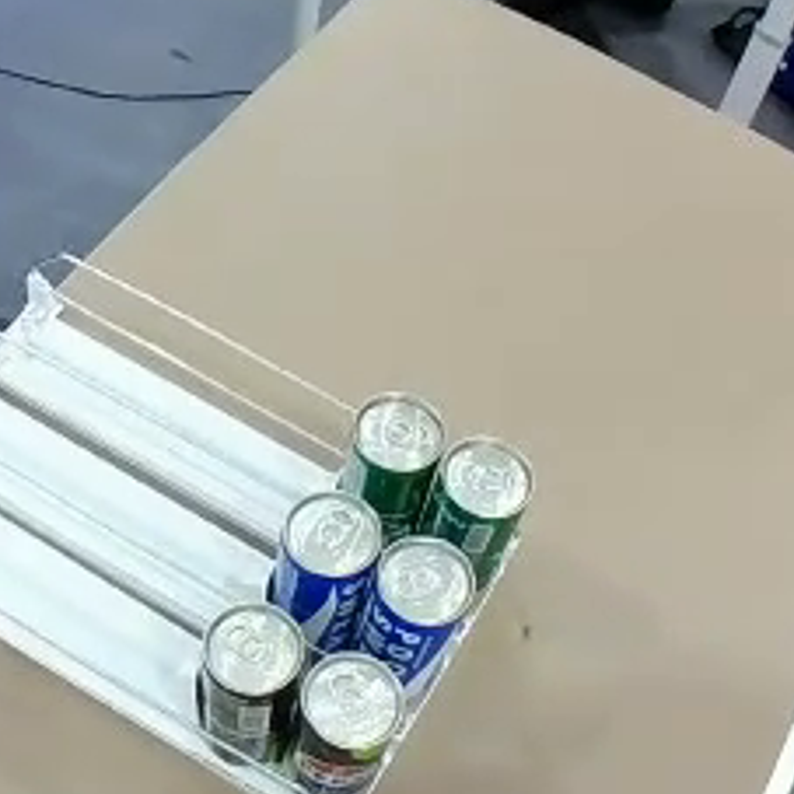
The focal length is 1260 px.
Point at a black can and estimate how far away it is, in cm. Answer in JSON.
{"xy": [253, 645], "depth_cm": 63.4}
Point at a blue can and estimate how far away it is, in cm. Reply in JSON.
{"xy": [330, 536], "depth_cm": 64.7}
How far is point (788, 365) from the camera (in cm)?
93.5
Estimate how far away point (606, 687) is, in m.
0.786
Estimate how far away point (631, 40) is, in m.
2.527
